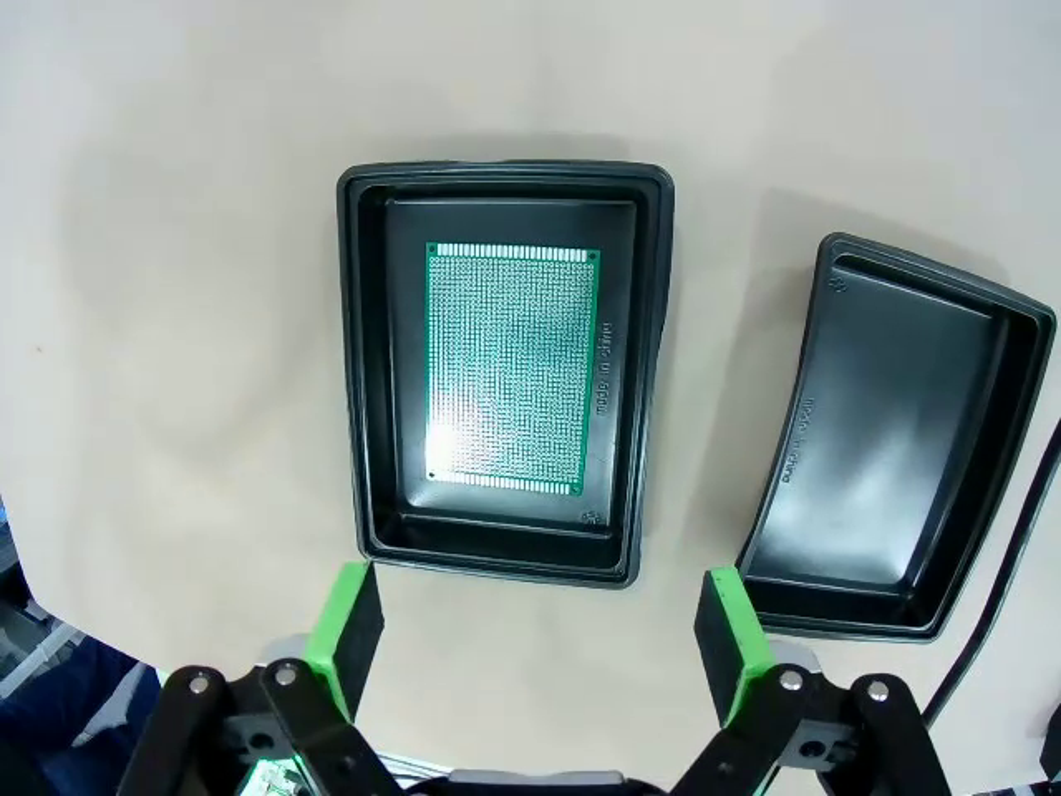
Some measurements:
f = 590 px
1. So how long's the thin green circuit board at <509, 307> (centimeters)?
11.9 cm.
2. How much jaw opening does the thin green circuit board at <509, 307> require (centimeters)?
7.8 cm.
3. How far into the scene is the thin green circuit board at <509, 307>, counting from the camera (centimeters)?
26.8 cm.
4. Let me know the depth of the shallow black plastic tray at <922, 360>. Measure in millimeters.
246 mm.
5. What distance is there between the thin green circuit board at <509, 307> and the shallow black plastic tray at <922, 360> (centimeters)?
20.5 cm.
